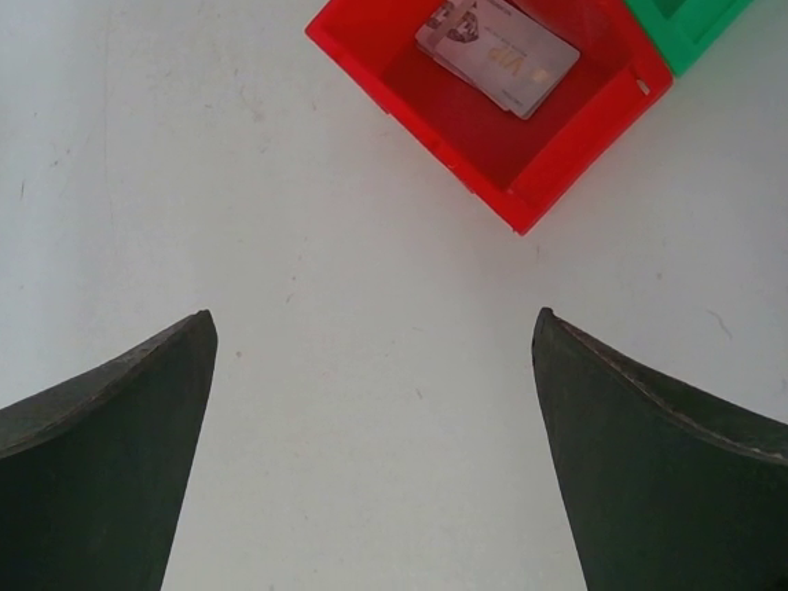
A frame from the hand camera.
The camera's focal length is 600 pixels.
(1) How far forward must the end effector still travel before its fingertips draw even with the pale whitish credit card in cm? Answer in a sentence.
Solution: The gripper's remaining advance to be level with the pale whitish credit card is 27.4 cm.
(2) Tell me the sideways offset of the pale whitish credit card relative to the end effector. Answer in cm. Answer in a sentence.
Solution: The arm's lateral step to align the jaws with the pale whitish credit card is 8.0 cm right.
